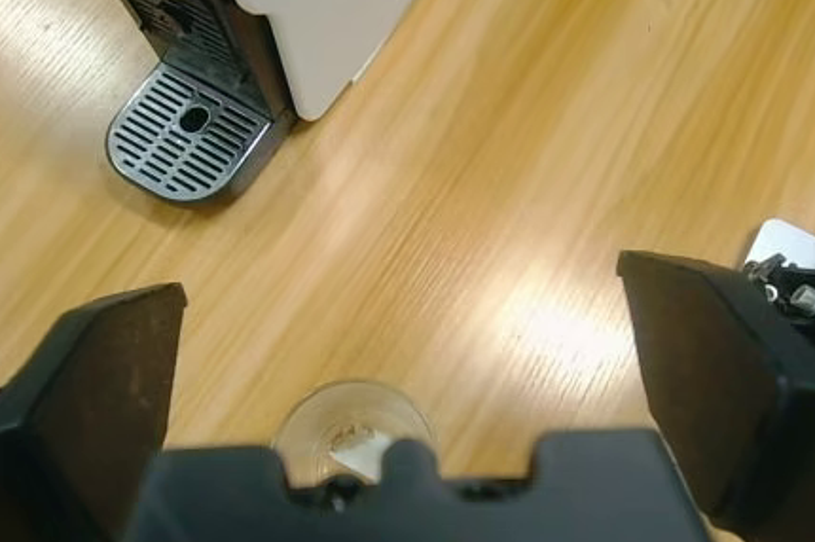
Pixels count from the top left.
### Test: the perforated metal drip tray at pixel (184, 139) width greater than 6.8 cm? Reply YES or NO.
YES

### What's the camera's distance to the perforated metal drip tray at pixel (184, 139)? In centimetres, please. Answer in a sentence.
Relative to the camera, the perforated metal drip tray at pixel (184, 139) sits at a depth of 33.7 cm.

